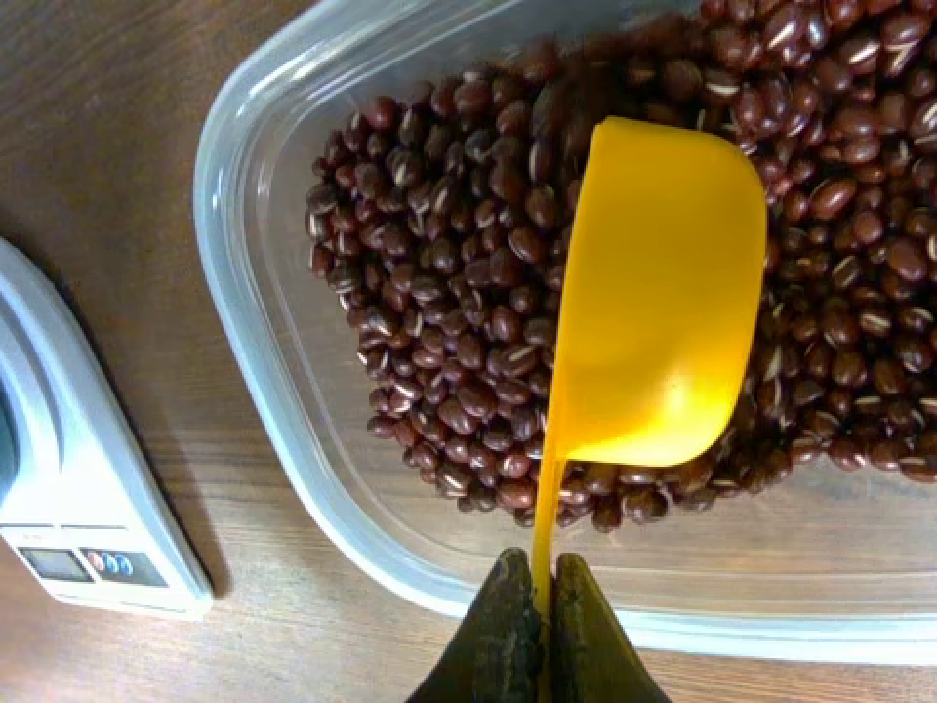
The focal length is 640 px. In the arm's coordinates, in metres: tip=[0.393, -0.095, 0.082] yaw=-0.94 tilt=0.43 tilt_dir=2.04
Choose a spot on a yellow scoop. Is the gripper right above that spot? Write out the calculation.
Yellow scoop: at (668, 231)
Spot straight below the gripper: (622, 469)
Offset right in the picture ≈ 0.009 m
Offset up in the picture ≈ 0.049 m
Picture right, in the arm's axes = (cos(yaw), sin(yaw)) = (cos(-0.94), sin(-0.94)) = (0.590, -0.808)
Picture up, in the arm's axes = (-sin(yaw), cos(yaw)) = (0.808, 0.590)
Move = offset right × picture right + offset up × picture up = 0.009 × (0.590, -0.808) + 0.049 × (0.808, 0.590) = (0.045, 0.022) m
New position = tip + move = (0.393, -0.095) + (0.045, 0.022) = (0.438, -0.073) m
Length of the move = √(0.045² + 0.022²) = 0.050 m
Lined up (within 0.02 m)? 0.050 ≥ 0.02, so no
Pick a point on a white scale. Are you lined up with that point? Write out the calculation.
White scale: at (88, 528)
Spot straight below the gripper: (622, 469)
Offset right in the picture ≈ -0.287 m
Offset up in the picture ≈ -0.128 m
Picture right, in the arm's axes = (cos(yaw), sin(yaw)) = (cos(-0.94), sin(-0.94)) = (0.590, -0.808)
Picture up, in the arm's axes = (-sin(yaw), cos(yaw)) = (0.808, 0.590)
Move = offset right × picture right + offset up × picture up = -0.287 × (0.590, -0.808) + (-0.128) × (0.808, 0.590) = (-0.273, 0.156) m
New position = tip + move = (0.393, -0.095) + (-0.273, 0.156) = (0.120, 0.061) m
Length of the move = √((-0.273)² + 0.156²) = 0.314 m
Lined up (within 0.02 m)? 0.314 ≥ 0.02, so no
